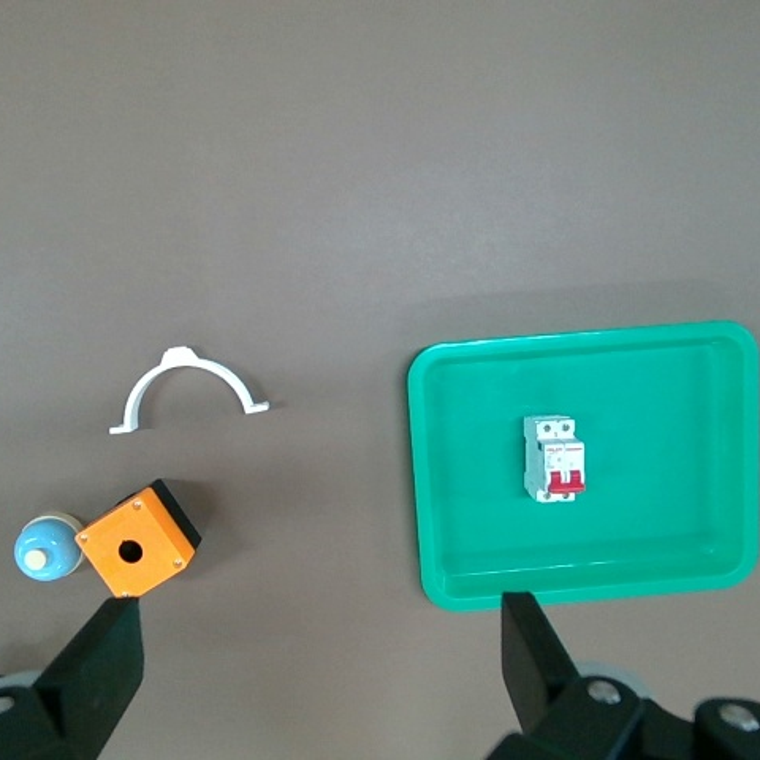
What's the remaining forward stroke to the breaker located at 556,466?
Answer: 36.9 centimeters forward.
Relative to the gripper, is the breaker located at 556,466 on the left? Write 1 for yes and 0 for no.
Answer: 0
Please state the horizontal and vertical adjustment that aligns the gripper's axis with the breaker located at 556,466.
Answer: 18.6 centimeters right / 5.7 centimeters down.
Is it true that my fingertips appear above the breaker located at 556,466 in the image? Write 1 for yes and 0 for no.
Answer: 0.
